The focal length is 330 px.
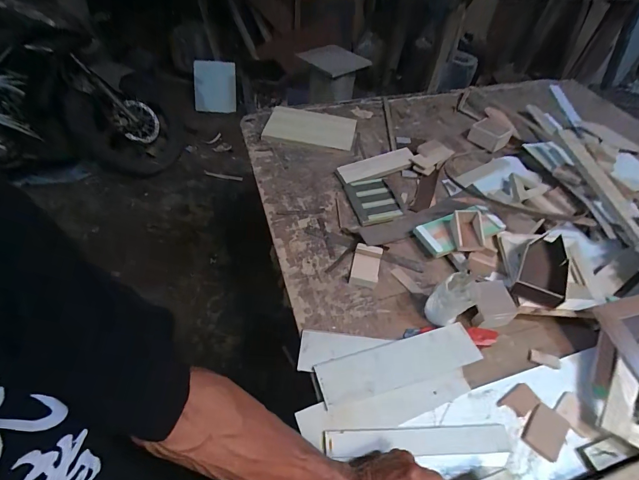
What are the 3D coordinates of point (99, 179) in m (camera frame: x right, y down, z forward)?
(-1.054, -0.288, 1.570)

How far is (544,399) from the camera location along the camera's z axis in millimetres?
498

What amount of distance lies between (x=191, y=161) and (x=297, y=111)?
1.145 m

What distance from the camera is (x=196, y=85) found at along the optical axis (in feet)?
6.616

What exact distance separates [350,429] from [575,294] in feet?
1.463

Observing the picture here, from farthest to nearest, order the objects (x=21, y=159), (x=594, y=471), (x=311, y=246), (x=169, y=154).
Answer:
(x=169, y=154)
(x=21, y=159)
(x=311, y=246)
(x=594, y=471)

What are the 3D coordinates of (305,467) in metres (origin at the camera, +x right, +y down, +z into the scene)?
(-0.014, 0.236, 0.339)

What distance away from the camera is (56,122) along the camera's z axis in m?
1.441

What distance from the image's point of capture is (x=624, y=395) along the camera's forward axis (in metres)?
0.458

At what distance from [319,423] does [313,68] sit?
1.849m

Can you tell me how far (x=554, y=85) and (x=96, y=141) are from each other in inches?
74.31

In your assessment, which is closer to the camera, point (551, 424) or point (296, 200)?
point (551, 424)

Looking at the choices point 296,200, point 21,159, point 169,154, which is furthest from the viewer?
point 169,154

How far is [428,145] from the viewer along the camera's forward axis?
0.832 meters

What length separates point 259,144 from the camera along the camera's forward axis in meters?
0.836

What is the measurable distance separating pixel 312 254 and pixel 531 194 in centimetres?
49.4

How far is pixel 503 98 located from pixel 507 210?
0.667 metres

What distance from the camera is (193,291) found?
140.3 centimetres

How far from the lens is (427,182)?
808 millimetres

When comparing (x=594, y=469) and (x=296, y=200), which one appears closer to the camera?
(x=594, y=469)

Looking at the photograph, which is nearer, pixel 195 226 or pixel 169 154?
pixel 195 226

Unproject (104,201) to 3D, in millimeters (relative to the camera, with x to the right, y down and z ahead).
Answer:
(-1022, -181, 1555)

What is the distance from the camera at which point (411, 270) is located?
645 mm
